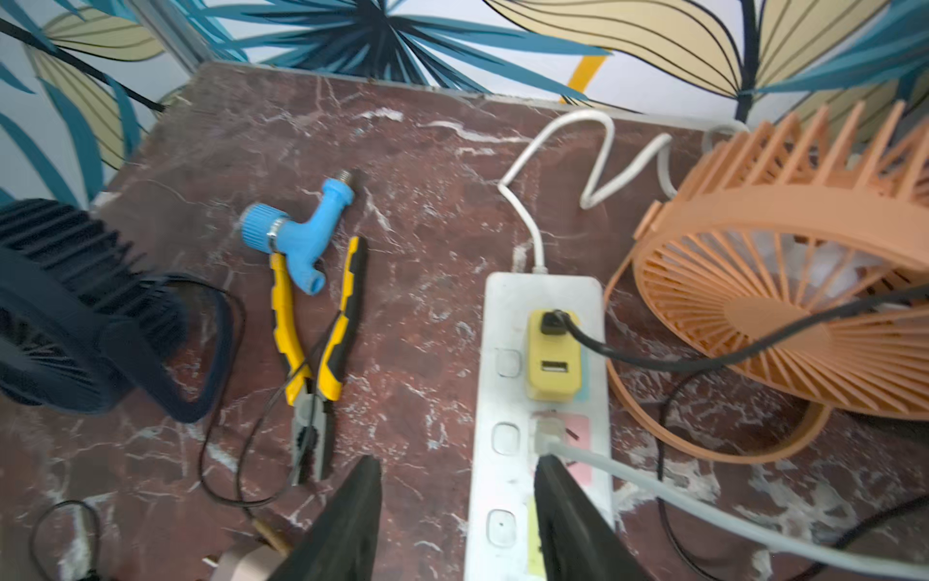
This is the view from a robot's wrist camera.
Quick check: is the white plug at x=548, y=430 more than 5 centimeters away from the fingertips on the gripper, as the crow flies? True or false?
True
Tell me if the fingertips are on the left or right side of the yellow adapter at x=553, y=362 as seen in the image.
Left
